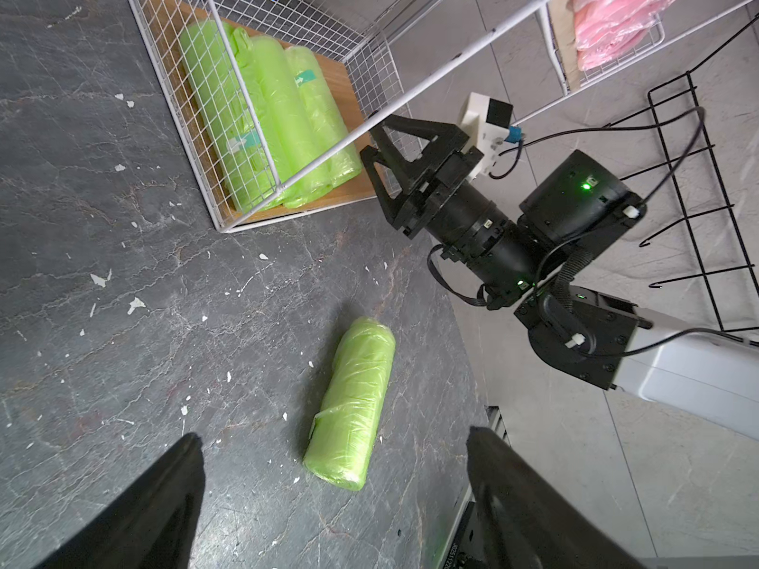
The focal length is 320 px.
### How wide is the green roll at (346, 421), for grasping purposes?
5.1 centimetres

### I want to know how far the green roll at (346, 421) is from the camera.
26.4 centimetres

